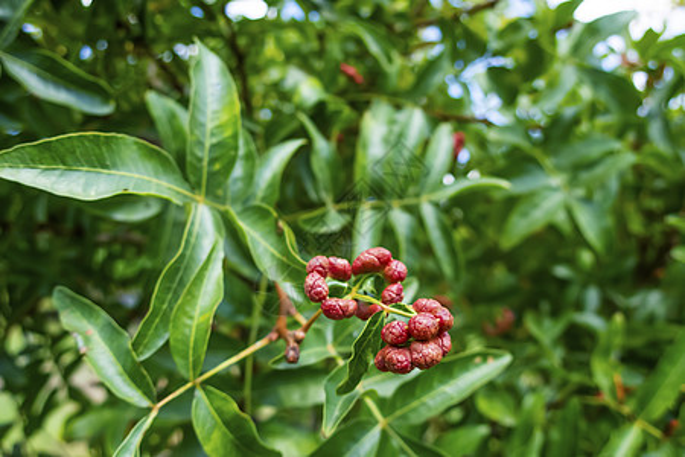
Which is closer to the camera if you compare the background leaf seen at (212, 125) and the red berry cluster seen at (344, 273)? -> red berry cluster
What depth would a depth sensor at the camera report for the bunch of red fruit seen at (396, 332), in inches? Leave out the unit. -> 9.3
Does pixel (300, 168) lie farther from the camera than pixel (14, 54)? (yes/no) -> Yes
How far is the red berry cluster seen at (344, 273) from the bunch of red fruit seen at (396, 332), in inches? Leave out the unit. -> 1.2
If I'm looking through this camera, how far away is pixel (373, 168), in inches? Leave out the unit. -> 15.7
